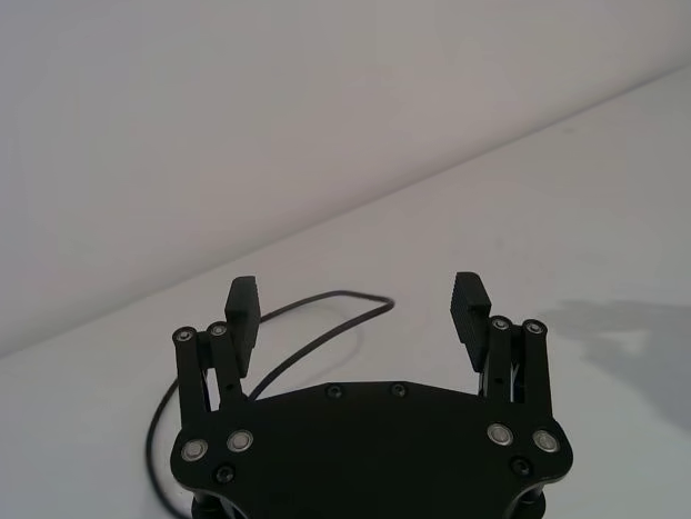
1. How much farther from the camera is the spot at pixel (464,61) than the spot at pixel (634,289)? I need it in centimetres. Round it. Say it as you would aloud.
Twenty-one centimetres
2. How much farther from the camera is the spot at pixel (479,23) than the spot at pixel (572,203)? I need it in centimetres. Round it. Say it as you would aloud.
Eight centimetres
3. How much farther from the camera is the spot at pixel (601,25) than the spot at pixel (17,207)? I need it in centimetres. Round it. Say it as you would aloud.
Twenty-one centimetres
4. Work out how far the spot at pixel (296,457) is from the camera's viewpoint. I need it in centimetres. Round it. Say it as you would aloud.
Eleven centimetres
